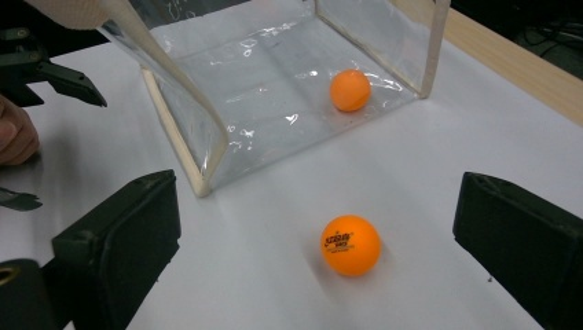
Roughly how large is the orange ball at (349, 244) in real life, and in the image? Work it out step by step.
True size ≈ 3.7 cm
Edges: (328, 223), (371, 266)
Size in pixels = √((371 − 328)² + (266 − 223)²) = 61 px
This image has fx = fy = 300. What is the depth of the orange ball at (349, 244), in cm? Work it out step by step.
Distance from the camera = focal length × true size ÷ size in pixels = 300 × 3.7 ÷ 61 = 18.2 cm
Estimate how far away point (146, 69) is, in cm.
35.3
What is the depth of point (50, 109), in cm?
32.6
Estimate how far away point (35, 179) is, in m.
0.272
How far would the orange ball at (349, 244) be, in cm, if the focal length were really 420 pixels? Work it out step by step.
Distance from the camera = focal length × true size ÷ size in pixels = 420 × 3.7 ÷ 61 = 25.5 cm
